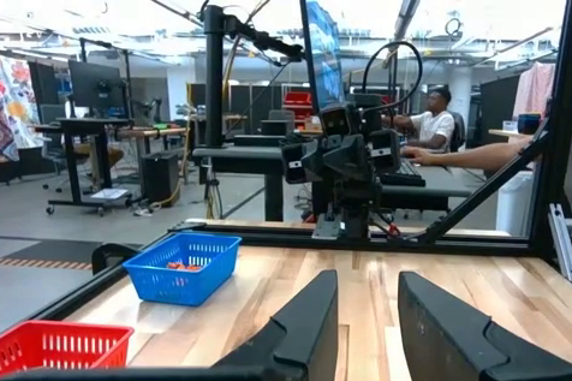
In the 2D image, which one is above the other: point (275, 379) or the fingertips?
In the 2D image, the fingertips are above point (275, 379).
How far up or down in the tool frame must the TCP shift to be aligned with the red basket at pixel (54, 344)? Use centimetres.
You'd move 18.2 centimetres down.
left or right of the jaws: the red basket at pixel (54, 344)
Left.
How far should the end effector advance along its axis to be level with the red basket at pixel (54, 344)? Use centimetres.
Around 20.7 centimetres to go.
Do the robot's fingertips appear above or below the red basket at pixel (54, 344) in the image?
In the image, the robot's fingertips are above the red basket at pixel (54, 344).
